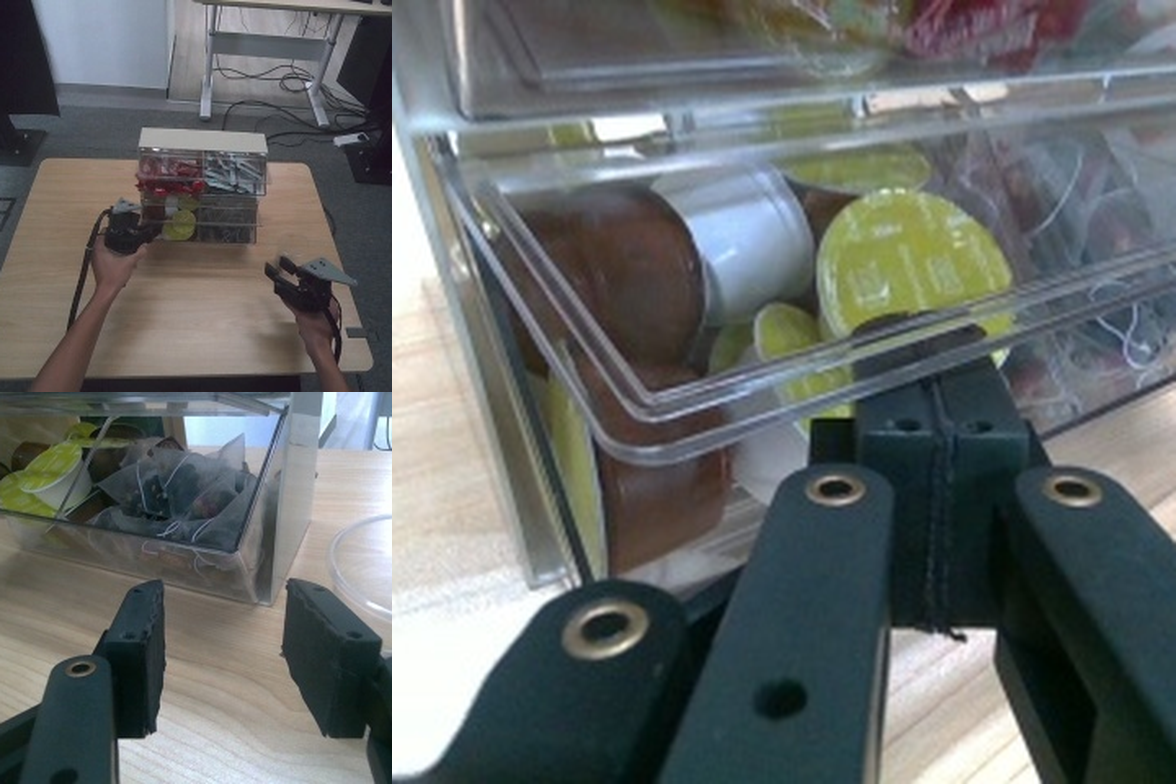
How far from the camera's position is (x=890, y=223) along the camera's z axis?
0.576 ft

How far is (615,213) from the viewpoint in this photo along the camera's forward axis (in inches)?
6.72

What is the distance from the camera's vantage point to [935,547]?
0.291 feet

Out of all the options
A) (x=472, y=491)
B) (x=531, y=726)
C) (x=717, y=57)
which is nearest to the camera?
(x=531, y=726)

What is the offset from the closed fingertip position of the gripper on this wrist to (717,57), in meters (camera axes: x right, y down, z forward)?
(-0.035, -0.066, 0.027)

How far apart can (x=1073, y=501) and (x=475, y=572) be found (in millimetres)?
182

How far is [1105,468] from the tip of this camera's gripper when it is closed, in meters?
0.195

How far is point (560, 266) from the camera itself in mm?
159

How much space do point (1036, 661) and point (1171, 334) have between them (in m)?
0.190

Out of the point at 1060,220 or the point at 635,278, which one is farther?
the point at 1060,220

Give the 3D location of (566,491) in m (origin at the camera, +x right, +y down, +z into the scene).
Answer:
(-0.039, 0.018, 0.136)

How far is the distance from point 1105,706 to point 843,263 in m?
0.128

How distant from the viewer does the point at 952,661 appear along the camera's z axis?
0.215m

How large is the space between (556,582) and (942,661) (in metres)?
0.117

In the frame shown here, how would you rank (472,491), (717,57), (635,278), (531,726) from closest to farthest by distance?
(531,726) → (717,57) → (635,278) → (472,491)

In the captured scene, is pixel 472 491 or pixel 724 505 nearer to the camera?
pixel 724 505

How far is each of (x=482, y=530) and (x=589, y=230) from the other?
102 millimetres

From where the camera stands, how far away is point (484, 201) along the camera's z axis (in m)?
0.136

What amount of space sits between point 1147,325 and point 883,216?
0.112m

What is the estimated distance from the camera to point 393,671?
0.627 feet

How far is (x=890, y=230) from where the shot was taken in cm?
17.5

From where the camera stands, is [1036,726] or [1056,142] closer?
[1036,726]

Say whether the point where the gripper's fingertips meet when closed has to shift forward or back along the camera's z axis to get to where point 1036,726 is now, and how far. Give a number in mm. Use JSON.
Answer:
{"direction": "back", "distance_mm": 39}

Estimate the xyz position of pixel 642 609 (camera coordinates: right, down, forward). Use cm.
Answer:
(-1.2, 1.9, 6.5)

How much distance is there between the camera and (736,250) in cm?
18.0

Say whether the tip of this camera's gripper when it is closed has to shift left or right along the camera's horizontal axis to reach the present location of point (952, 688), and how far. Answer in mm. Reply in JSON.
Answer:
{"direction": "right", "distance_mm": 29}

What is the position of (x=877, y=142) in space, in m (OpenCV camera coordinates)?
(0.026, -0.069, 0.193)
